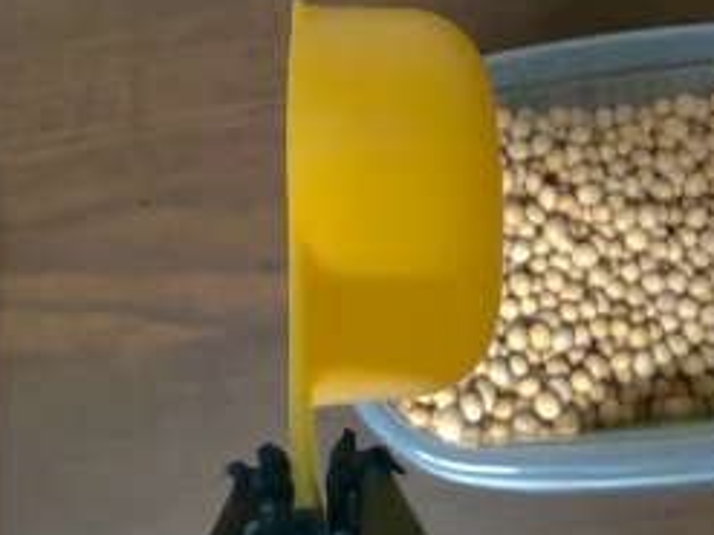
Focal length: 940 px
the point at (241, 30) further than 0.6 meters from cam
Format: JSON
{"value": false}

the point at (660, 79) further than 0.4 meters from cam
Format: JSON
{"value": false}

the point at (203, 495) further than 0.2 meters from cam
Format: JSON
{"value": true}

